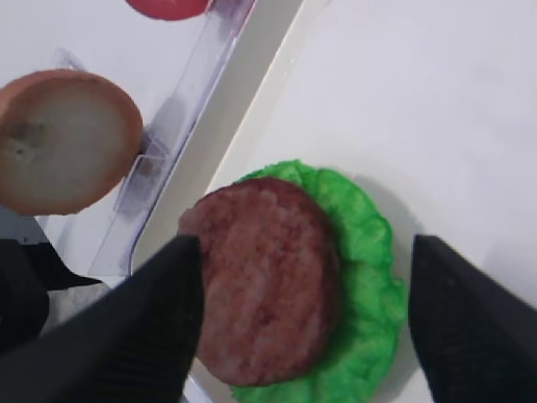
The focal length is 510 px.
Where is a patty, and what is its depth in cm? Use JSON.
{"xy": [273, 283], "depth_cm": 21.0}
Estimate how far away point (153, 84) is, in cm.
35.2
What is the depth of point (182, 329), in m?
0.104
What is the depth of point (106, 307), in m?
0.085
